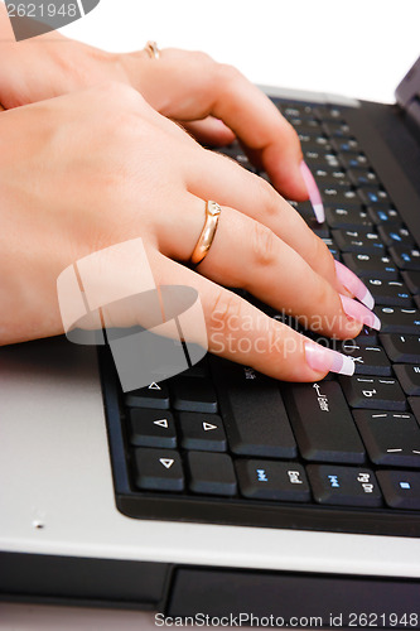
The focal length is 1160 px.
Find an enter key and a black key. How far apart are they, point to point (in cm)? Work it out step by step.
Enter key: at (323, 423), depth ≈ 31.1 cm
Black key: at (252, 412), depth ≈ 30.9 cm
Gap in the image plane ≈ 1.9 cm
Depth gap = 31.1 − 30.9 = 0.2 cm
Total distance = √(gap in the image plane² + depth gap²) = √(1.9² + 0.2²) = 1.9 cm
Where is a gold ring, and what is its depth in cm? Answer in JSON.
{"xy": [207, 232], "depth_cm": 32.8}
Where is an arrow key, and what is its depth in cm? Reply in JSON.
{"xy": [202, 432], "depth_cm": 29.8}
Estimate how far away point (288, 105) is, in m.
0.49
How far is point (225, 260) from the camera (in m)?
0.33
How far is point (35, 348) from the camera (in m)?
0.32
